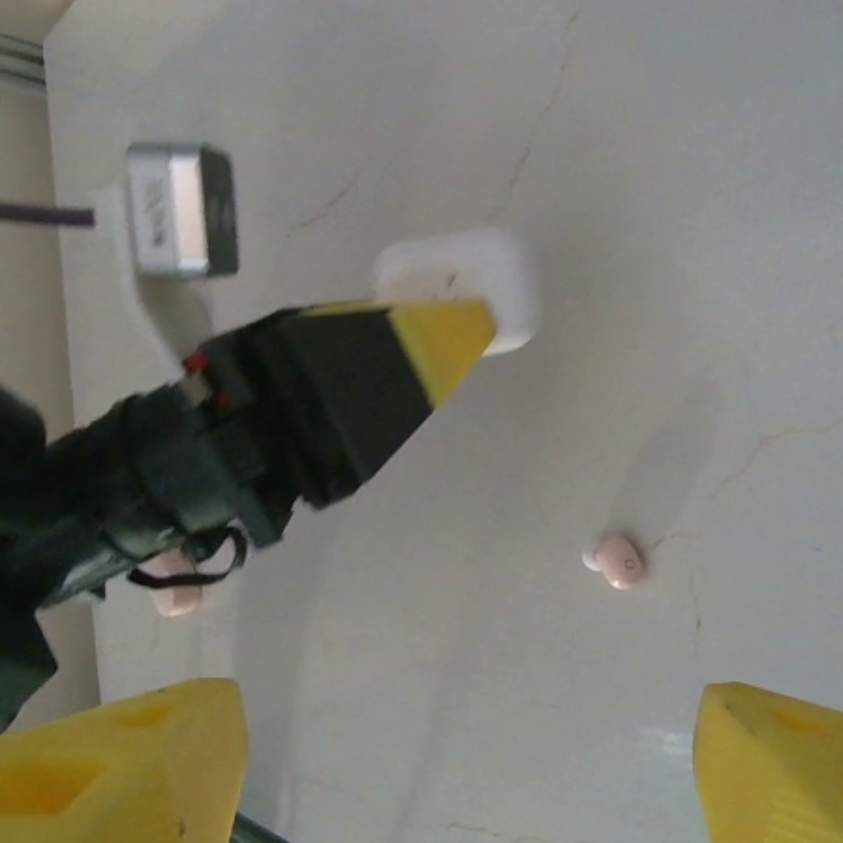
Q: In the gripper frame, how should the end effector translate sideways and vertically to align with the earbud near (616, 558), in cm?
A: 6.1 cm to the right, 10.3 cm down
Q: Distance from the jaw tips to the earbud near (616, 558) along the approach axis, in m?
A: approximately 0.182 m
